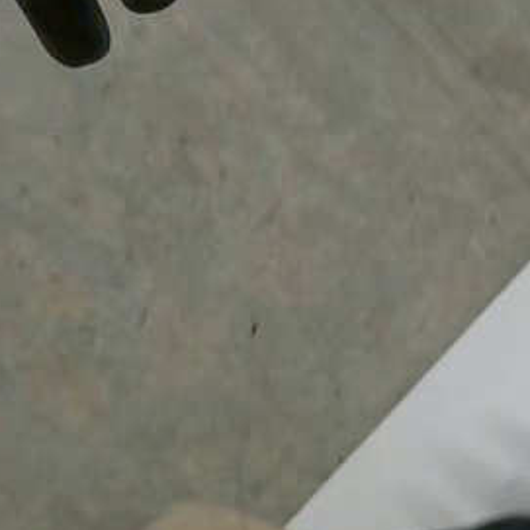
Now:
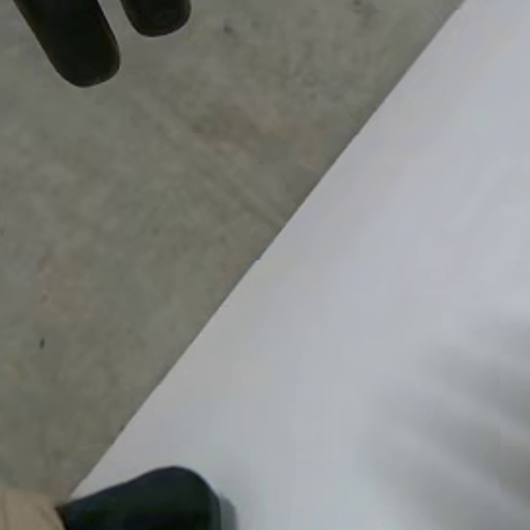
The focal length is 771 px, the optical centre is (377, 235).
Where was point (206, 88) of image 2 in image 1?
[492, 21]
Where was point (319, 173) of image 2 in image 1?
out of view
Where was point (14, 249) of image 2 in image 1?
[236, 198]
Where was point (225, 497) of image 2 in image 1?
out of view
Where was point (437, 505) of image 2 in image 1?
out of view
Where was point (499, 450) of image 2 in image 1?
out of view
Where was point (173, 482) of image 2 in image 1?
out of view
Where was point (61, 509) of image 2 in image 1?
out of view
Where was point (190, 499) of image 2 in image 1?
out of view
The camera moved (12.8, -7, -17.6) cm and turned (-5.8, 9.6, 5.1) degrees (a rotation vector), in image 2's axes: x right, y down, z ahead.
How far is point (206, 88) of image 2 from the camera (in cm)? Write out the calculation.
Same point in image 1: (492, 21)
Lens distortion: small
Without the rotation = (492, 21) rotated by (5.8, -9.6, -5.1) degrees = (340, -67)
Parallax in y = -67 - 88 = -155 px
Pixels from centre = -67 - 235 = -302 px
Depth = (focal length * move down - pixels from centre * move ahead) / parallax = (771 * (-7) - (-302) * (-17.6)) / (-155) = (-5397 - 5315.2) / (-155) = -10712.2 / (-155) = 69.1 cm
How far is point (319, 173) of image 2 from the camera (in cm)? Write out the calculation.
Same point in image 1: out of view, so can't triangulate
Depth ≈ 73.1 cm
